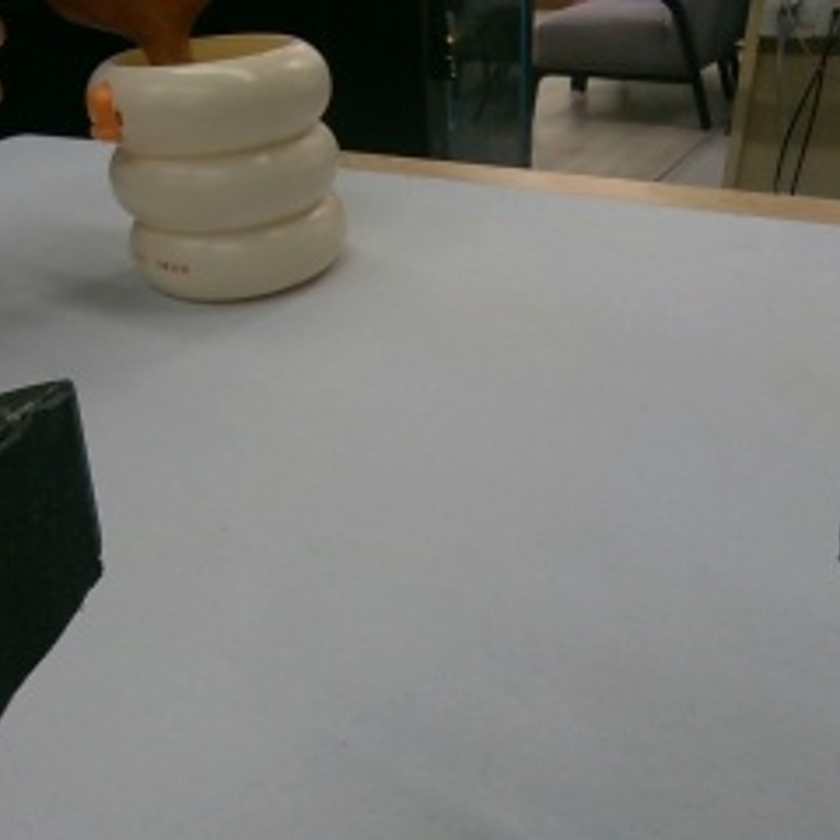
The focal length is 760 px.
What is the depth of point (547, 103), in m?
3.863
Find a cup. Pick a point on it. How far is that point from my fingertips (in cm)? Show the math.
Where the fingertips would meet: at (474, 478), depth ≈ 11.2 cm
Cup: at (225, 166), depth ≈ 31.0 cm
Forward = object depth − fingertip depth = 31.0 − 11.2 = 19.8 cm
Right of the fingertips ≈ -8.6 cm
Down from the fingertips ≈ -11.3 cm
Straight-line distance = √(forward² + right² + down²) = √(19.8² + (-8.6)² + (-11.3)²) = 24.4 cm
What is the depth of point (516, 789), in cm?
14.9
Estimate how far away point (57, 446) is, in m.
0.085
